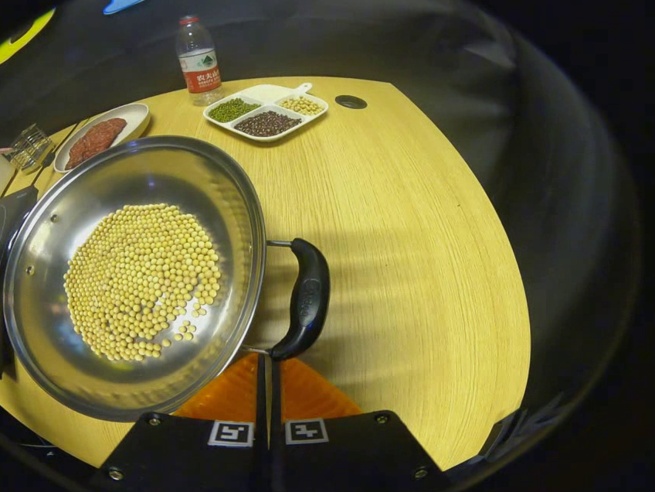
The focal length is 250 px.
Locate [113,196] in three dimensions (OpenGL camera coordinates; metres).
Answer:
(-0.232, 0.067, -0.194)

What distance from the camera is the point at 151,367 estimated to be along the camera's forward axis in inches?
5.45

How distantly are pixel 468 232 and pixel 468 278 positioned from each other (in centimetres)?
6.3

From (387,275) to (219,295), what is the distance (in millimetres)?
146

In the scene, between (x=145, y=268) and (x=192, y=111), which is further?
(x=192, y=111)

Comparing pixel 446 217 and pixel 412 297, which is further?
pixel 446 217

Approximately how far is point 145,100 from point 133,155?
1.308 feet

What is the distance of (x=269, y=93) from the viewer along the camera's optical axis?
343 millimetres

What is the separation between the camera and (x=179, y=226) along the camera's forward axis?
0.203 meters

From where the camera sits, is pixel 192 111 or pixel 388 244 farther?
pixel 192 111

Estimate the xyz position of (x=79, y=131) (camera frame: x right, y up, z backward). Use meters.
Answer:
(-0.470, 0.283, -0.252)

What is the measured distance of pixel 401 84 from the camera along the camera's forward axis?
453 millimetres

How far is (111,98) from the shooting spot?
1.059ft

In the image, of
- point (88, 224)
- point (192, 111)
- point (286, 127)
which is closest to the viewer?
point (88, 224)

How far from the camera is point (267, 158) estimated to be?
0.277 meters

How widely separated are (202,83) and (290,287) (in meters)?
0.397

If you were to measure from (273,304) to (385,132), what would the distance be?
310 mm

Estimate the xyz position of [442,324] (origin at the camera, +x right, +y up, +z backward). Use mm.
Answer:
(110, -78, -202)

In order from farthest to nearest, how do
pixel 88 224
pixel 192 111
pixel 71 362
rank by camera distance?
pixel 192 111
pixel 88 224
pixel 71 362

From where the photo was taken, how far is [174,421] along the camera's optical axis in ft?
0.166

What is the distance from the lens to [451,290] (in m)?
0.220

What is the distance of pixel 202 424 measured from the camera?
0.054 metres

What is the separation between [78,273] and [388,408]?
0.335 meters
